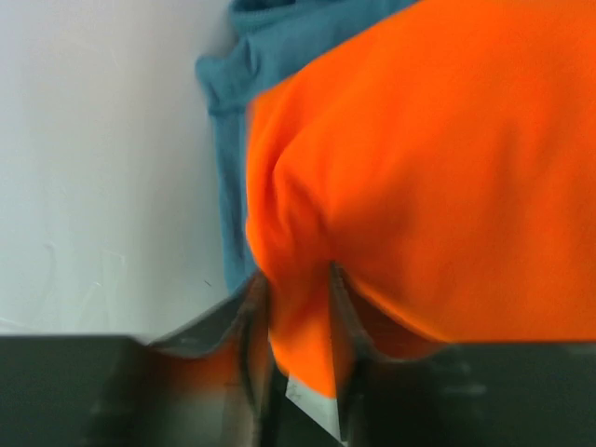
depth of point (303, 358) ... 5.5 inches
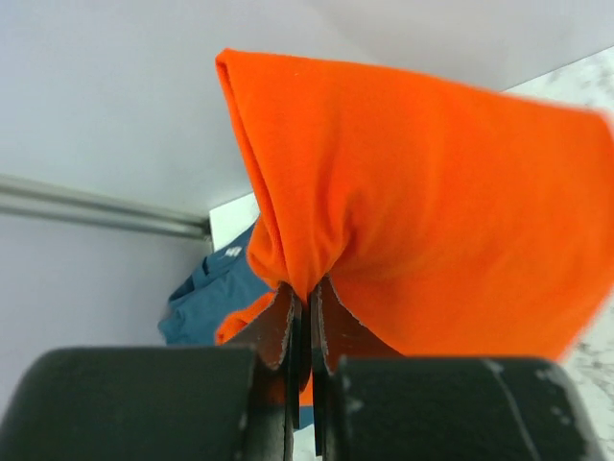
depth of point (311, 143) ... 4.6 inches
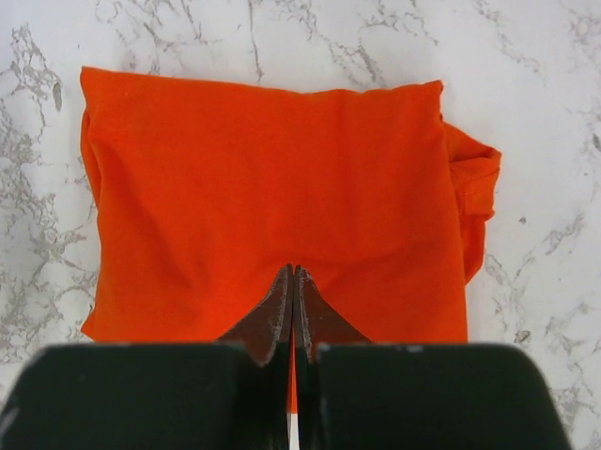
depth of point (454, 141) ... 9.5 inches
